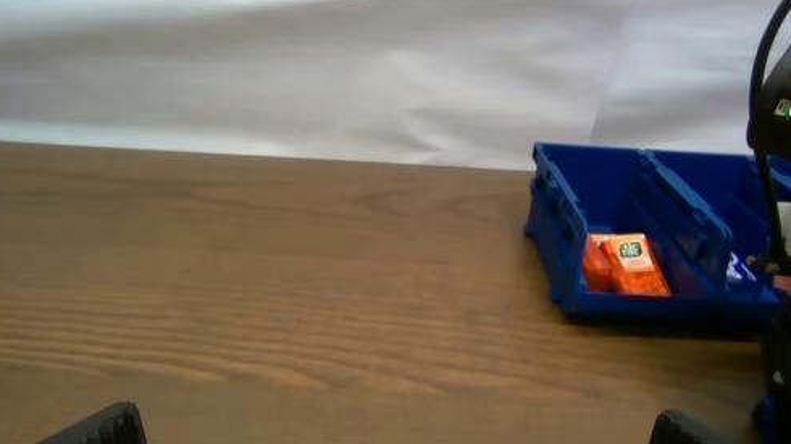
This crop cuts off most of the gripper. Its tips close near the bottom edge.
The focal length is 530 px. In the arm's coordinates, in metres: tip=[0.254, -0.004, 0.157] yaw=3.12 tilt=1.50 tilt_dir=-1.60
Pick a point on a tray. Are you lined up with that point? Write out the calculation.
Tray: at (575, 223)
Going straight down, the gripper lands: below the picture
Offset right in the picture ≈ 0.121 m
Offset up in the picture ≈ 0.268 m
Picture right, in the arm's axes = (cos(yaw), sin(yaw)) = (cos(3.12), sin(3.12)) = (-1.000, 0.022)
Picture up, in the arm's axes = (-sin(yaw), cos(yaw)) = (-0.022, -1.000)
Move = offset right * picture right + offset up * picture up = 0.121 * (-1.000, 0.022) + 0.268 * (-0.022, -1.000) = (-0.127, -0.265) m
New position = tip + move = (0.254, -0.004) + (-0.127, -0.265) = (0.127, -0.269) m
Distance to move = sqrt((-0.127)^2 + (-0.265)^2) = 0.294 m
Lined up (within 0.02 m)? 0.294 >= 0.02, so no
